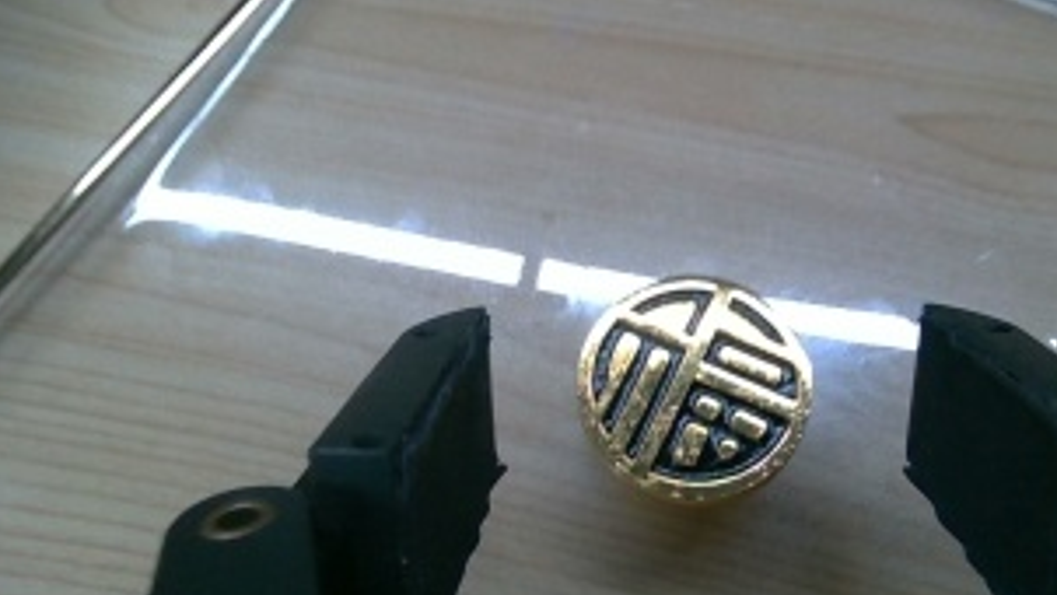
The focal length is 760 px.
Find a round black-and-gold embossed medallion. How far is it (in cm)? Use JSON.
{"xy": [694, 365], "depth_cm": 9.0}
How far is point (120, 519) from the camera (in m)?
0.129
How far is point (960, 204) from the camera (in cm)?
15.0
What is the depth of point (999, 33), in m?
0.166
